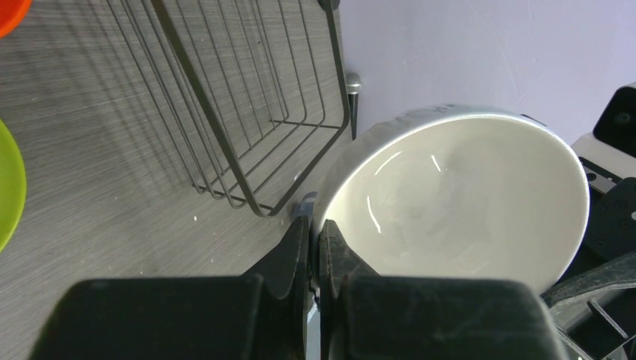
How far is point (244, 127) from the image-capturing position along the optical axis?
44.2cm

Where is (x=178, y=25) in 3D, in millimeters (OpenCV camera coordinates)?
(-146, -164, 338)

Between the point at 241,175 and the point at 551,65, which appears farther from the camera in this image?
the point at 551,65

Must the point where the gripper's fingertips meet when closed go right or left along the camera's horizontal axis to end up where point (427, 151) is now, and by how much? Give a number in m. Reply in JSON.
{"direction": "right", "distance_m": 0.058}

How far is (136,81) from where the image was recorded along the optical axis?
0.300 meters

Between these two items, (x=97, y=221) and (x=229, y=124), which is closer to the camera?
(x=97, y=221)

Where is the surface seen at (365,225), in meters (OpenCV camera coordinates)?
(0.025, 0.024, 0.173)

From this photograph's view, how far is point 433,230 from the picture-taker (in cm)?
18.2

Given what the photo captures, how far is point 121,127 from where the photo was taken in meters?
0.289

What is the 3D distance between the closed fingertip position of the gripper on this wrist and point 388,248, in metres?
0.057

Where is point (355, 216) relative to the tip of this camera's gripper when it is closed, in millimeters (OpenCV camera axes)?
(22, 0, 17)

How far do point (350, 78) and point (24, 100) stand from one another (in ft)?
2.120

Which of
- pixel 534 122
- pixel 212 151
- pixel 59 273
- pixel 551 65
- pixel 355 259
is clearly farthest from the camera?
pixel 551 65

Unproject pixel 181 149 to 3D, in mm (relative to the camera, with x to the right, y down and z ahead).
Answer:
(-148, -34, 350)

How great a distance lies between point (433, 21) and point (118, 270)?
0.707 metres

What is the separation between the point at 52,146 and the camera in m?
0.242

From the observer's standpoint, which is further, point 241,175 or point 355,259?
point 241,175

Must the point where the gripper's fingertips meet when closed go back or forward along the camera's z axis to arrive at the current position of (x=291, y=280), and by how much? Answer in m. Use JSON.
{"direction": "back", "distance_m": 0.075}

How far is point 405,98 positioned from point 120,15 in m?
0.619

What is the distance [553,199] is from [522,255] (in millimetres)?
34

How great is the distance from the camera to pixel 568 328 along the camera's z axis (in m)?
0.177

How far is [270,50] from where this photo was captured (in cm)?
48.3

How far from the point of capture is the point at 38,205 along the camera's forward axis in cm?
23.6

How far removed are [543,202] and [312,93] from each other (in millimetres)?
511

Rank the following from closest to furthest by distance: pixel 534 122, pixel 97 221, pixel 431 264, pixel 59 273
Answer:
pixel 534 122, pixel 431 264, pixel 59 273, pixel 97 221

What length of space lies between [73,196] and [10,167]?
0.173ft

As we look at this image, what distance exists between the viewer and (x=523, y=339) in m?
0.030
